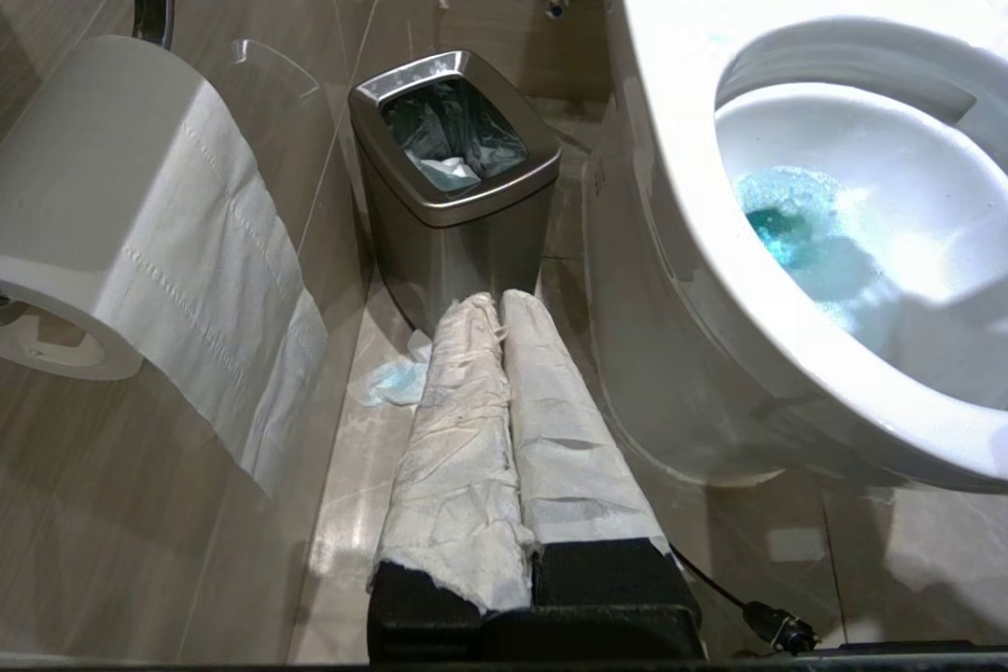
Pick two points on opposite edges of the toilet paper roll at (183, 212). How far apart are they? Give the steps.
Physical span ≈ 11.0 cm
Endpoints: (98, 379), (232, 116)
Span in the image = √((232 − 98)² + (379 − 116)²) = 295 px
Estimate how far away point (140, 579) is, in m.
0.382
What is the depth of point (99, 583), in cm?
34.0
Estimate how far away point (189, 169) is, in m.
0.213
